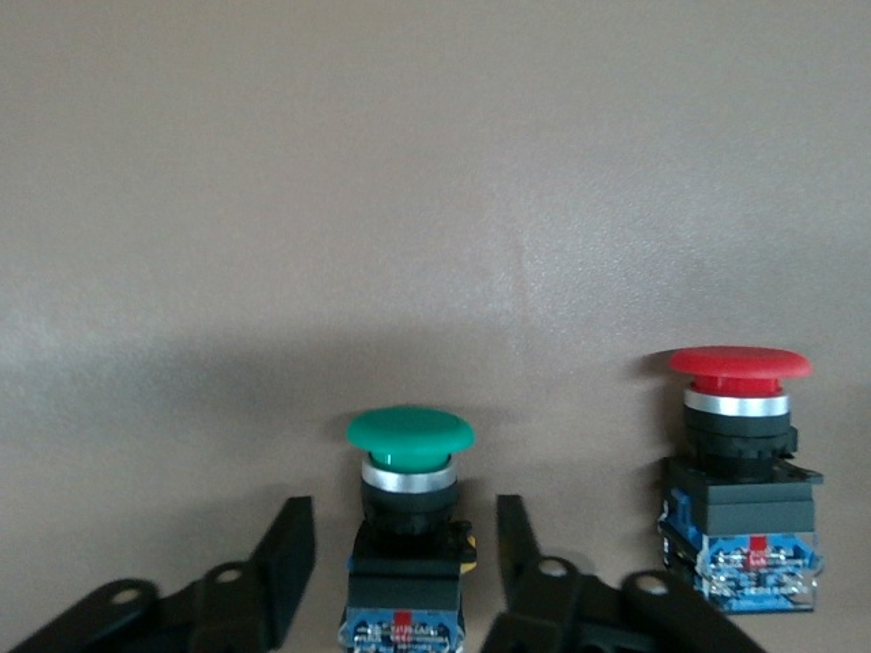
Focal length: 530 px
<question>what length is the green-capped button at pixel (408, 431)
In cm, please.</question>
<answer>3.8cm</answer>
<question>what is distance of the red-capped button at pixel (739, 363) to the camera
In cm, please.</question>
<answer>15.5cm</answer>
